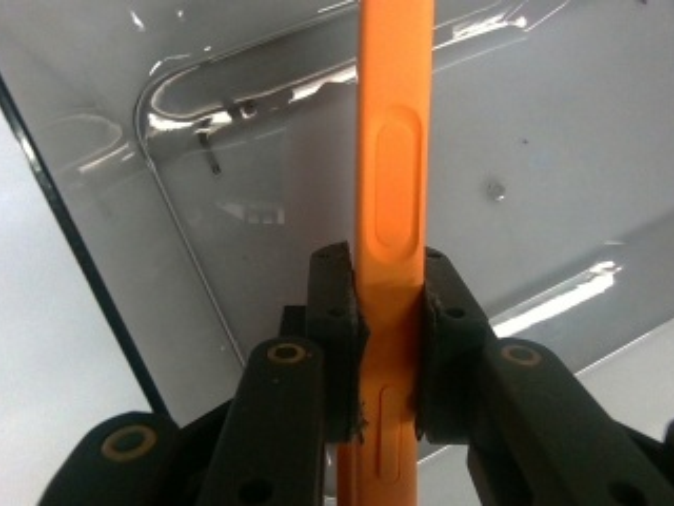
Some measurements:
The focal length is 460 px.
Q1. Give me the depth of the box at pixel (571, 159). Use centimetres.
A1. around 18 cm

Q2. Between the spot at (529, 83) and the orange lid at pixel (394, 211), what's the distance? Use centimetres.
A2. around 13 cm

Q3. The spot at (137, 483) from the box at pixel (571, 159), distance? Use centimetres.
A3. around 19 cm

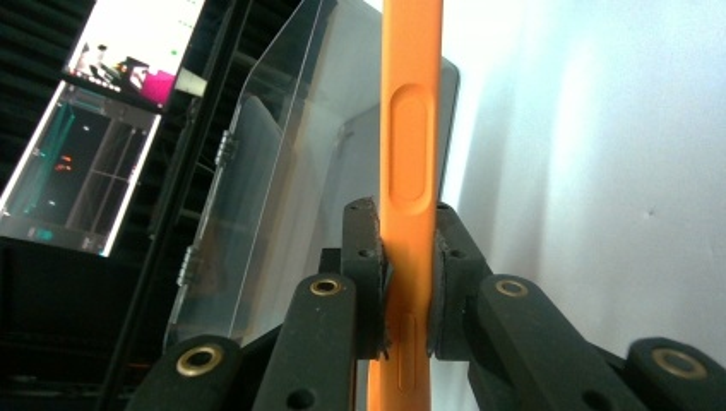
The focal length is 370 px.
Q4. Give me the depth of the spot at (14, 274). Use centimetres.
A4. around 107 cm

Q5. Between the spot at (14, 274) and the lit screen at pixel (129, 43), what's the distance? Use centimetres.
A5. around 84 cm

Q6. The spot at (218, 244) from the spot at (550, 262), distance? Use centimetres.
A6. around 26 cm

